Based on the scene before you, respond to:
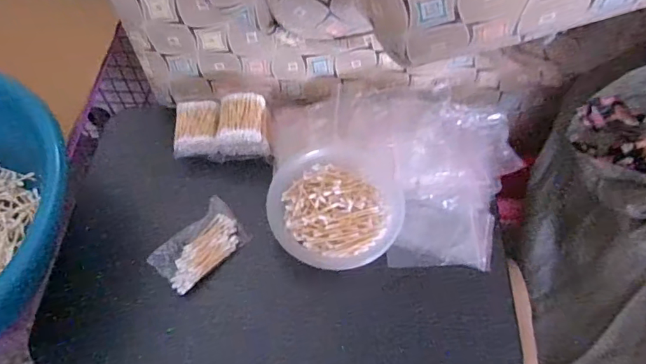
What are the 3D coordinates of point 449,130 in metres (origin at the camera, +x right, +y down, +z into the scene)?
(0.181, -0.074, 0.637)

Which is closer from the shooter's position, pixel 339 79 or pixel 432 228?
pixel 432 228

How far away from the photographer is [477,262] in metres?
0.583

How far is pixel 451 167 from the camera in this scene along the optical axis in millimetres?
615

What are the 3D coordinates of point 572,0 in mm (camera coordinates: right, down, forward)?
(221, -161, 396)

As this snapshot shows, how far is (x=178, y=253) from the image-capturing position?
559 millimetres

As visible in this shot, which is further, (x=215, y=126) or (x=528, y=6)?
(x=215, y=126)

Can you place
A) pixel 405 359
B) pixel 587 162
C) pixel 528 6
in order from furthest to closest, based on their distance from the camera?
1. pixel 587 162
2. pixel 405 359
3. pixel 528 6

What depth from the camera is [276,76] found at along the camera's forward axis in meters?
0.658

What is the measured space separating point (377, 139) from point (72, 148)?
44.3cm

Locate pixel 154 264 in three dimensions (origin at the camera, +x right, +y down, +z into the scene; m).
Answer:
(-0.207, 0.101, 0.549)

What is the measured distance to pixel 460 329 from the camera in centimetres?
55.6

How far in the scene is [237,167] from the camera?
65.6 centimetres

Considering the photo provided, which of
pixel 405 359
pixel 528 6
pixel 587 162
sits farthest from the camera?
pixel 587 162

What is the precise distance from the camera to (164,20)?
559mm

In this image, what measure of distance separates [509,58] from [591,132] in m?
0.161

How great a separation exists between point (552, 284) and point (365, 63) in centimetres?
47.6

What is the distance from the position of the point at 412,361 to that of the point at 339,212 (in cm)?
20.4

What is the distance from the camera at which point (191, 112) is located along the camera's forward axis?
25.10 inches

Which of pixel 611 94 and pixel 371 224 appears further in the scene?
pixel 611 94

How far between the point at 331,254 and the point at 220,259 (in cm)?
14.5

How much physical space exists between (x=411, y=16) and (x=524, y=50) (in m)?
0.422

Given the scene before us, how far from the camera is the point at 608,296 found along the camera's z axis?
649mm
